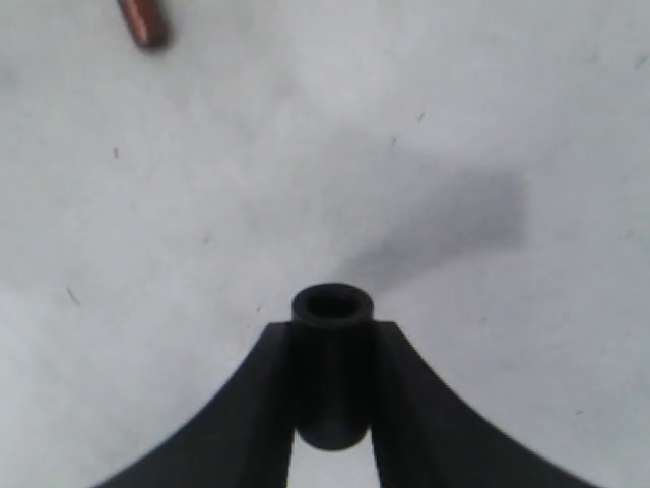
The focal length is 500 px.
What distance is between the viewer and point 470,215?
0.14m

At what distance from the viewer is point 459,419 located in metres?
0.08

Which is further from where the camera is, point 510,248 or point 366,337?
point 510,248

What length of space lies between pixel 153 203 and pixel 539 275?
0.367ft

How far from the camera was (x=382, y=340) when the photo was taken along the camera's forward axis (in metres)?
0.10

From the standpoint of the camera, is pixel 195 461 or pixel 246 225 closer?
pixel 195 461

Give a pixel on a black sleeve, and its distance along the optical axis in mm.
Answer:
(334, 407), 107 mm

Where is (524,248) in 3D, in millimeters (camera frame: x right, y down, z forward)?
(58, 8, 147)

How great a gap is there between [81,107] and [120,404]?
0.08 m

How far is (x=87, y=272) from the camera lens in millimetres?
134

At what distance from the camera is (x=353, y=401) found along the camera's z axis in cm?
10.8

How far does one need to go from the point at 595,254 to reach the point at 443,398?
0.09 metres

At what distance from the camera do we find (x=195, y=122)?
5.14 inches

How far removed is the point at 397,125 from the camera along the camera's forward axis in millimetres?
135

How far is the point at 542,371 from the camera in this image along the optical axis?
15.5cm

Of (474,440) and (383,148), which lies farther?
(383,148)

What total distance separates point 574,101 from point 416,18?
0.165 feet

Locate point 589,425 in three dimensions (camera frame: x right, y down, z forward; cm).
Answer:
(8.4, 6.4, 16.1)
